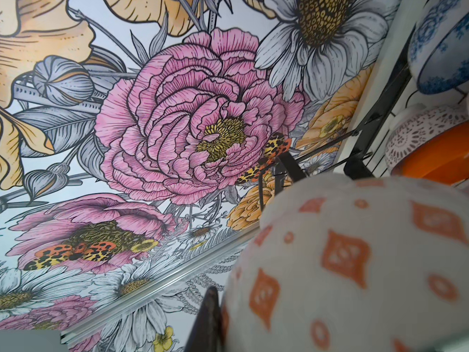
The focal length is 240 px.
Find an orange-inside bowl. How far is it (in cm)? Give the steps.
Location: (439, 161)
Edge pixels: (442, 133), (466, 178)
Size in the image = sqrt((466 - 442)^2 + (178 - 133)^2) = 51 px
Actual size: about 6.0 cm
Distance = focal length * actual size / size in the image = 240 * 6.0 / 51 = 28.2 cm
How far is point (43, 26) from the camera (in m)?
0.20
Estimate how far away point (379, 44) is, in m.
0.41
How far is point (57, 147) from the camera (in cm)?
28.5
